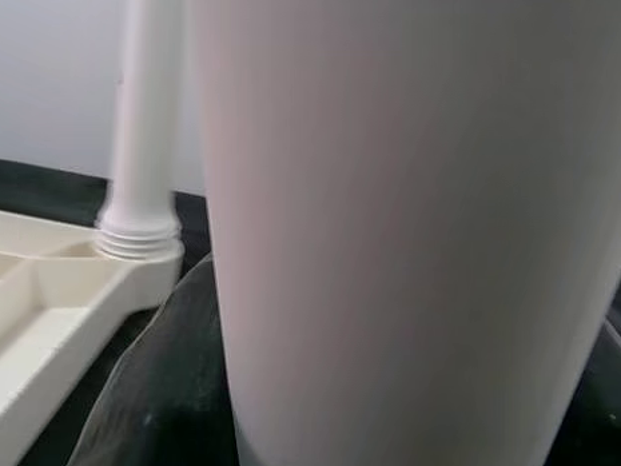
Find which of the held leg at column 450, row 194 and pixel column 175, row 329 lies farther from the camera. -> Pixel column 175, row 329 is the farther one.
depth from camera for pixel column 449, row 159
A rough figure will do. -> It's roughly 0.04 m from the lens.
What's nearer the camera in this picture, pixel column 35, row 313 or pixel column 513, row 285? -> Should be pixel column 513, row 285.
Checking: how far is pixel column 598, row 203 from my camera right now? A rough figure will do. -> Estimated at 0.05 m.
